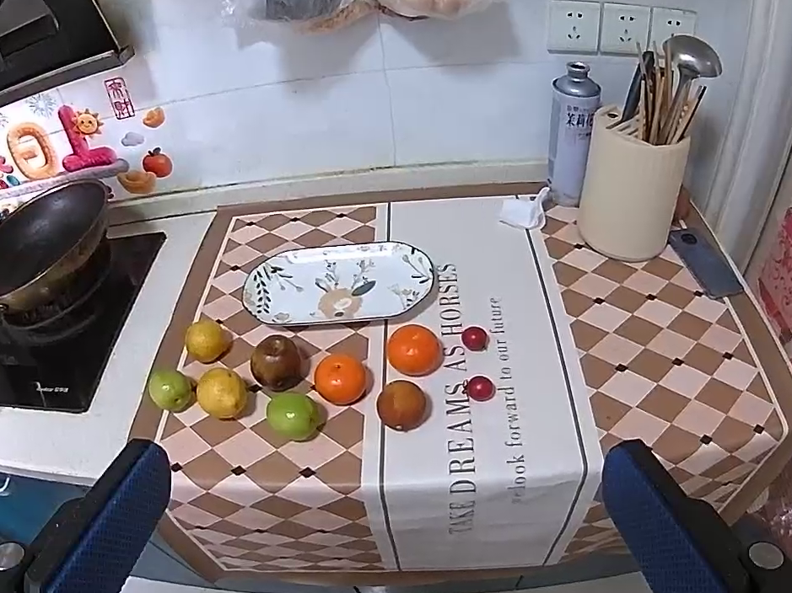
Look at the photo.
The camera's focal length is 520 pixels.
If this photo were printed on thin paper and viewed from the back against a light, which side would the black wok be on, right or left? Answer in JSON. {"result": "right"}
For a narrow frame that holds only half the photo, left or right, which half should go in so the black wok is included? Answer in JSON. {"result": "left"}
